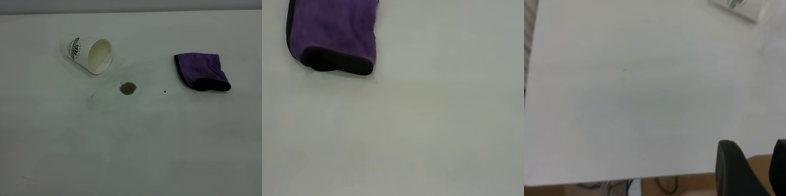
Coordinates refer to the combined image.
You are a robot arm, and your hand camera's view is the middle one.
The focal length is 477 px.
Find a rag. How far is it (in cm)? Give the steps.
Location: (334, 28)
Edges: (287, 26), (374, 34)
Apparent size = √((374 - 287)² + (34 - 26)²) = 87 px
Real size ≈ 10.7 cm
Depth = focal length · real size / apparent size = 477 · 10.7 / 87 = 58.7 cm
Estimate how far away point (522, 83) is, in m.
0.554
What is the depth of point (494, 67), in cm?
56.4
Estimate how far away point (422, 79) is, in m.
0.557
